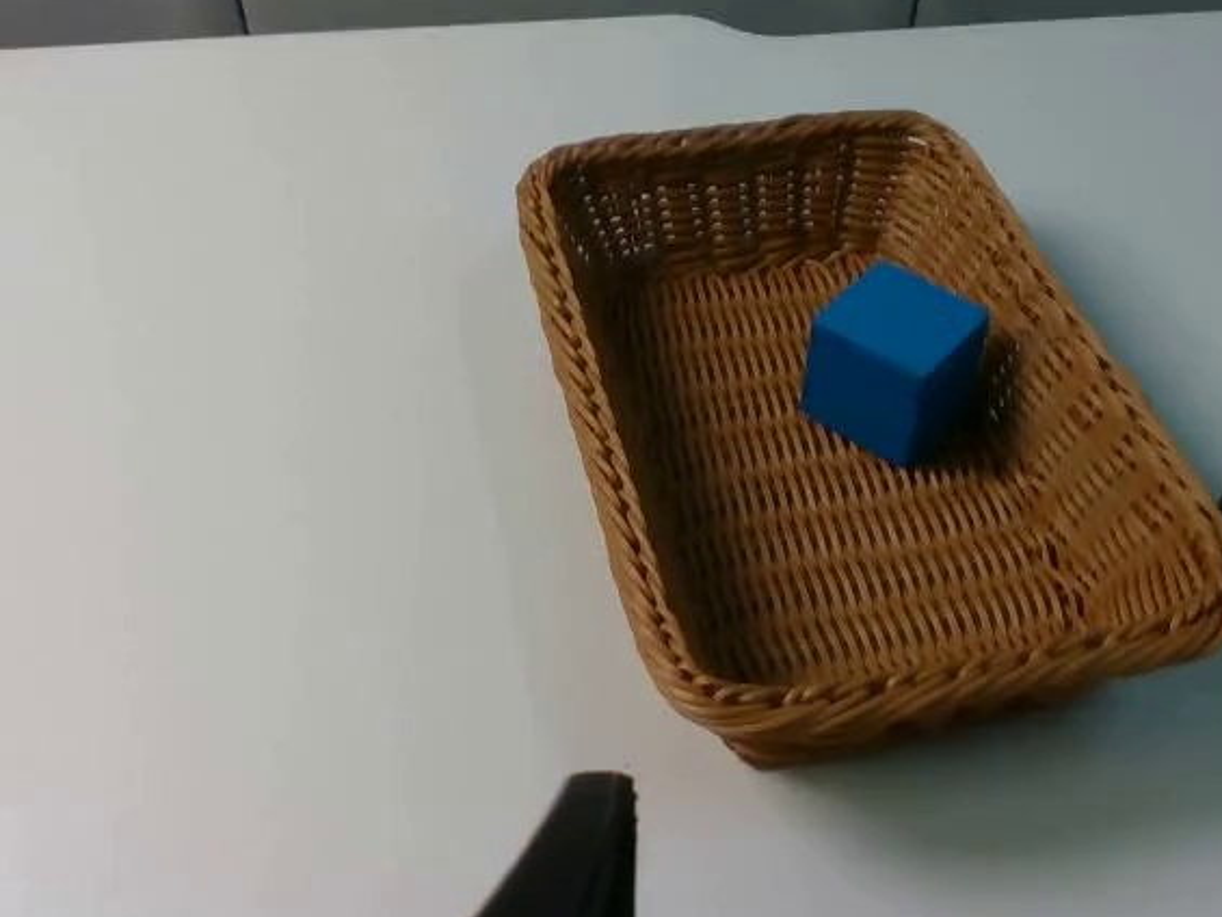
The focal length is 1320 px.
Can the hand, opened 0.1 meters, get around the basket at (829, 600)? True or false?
False.
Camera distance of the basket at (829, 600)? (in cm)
Approx. 48.5 centimeters.
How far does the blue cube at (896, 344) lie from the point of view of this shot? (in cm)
Approx. 49.5 centimeters.
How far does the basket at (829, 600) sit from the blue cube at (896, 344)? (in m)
Approx. 0.098 meters.
